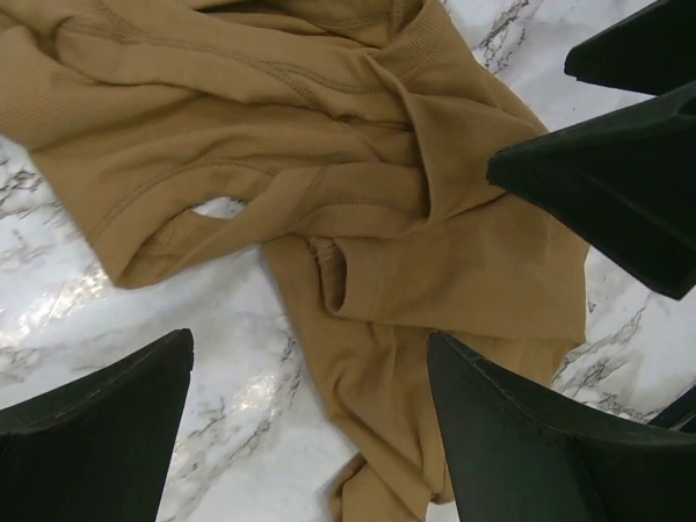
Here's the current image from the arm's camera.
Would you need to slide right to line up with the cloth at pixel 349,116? yes
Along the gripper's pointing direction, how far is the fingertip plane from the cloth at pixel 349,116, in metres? 0.152
